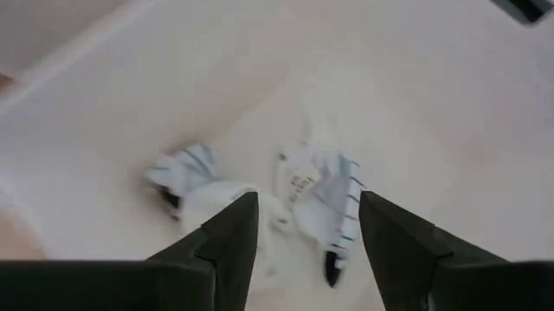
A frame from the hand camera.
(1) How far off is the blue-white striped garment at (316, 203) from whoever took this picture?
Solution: about 0.336 m
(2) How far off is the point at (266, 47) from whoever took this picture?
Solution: about 0.406 m
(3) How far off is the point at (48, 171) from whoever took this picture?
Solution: about 0.313 m
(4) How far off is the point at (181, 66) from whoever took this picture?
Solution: about 0.376 m
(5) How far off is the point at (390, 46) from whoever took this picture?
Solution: about 0.396 m
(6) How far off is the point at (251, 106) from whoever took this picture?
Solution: about 0.387 m
